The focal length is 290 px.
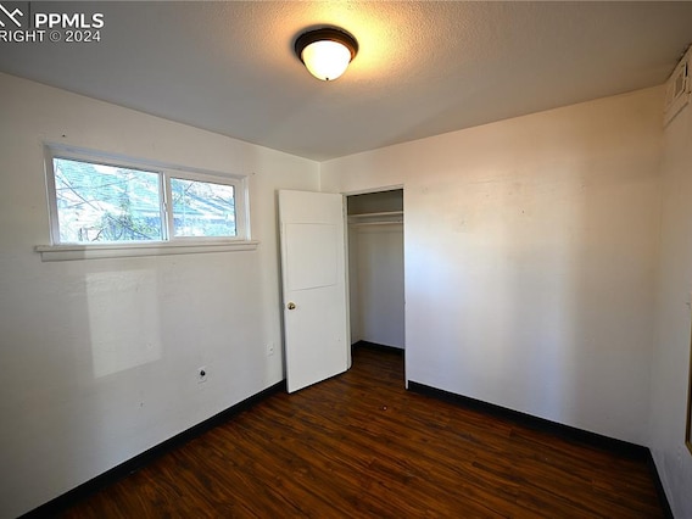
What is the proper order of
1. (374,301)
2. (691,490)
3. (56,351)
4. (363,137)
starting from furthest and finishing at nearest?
(374,301)
(363,137)
(56,351)
(691,490)

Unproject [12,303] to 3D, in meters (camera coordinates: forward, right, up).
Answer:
(1.46, -1.74, -0.23)

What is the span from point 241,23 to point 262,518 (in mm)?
2408

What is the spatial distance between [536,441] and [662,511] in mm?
624

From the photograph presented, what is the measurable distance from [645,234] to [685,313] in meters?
0.64

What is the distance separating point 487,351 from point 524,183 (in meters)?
1.37

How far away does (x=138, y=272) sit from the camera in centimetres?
193

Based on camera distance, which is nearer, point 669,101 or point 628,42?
point 628,42

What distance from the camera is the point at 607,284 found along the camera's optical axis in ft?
6.41

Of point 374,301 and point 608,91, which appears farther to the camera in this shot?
point 374,301

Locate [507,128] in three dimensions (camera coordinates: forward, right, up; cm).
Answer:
(225, 124, 101)

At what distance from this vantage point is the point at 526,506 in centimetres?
160

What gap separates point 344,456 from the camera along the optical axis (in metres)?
2.00

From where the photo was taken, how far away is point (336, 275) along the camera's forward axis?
10.5 feet

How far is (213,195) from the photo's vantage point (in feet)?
8.17

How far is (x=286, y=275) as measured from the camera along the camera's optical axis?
9.29 ft

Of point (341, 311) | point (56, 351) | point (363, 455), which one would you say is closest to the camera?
point (56, 351)

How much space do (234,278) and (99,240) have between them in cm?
97

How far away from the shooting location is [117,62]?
1388mm

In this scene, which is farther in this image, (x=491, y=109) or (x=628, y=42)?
(x=491, y=109)

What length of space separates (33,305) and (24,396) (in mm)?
486

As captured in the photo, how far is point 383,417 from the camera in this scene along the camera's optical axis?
243 cm

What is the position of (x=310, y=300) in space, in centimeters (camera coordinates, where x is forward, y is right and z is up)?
(299, -38, -42)
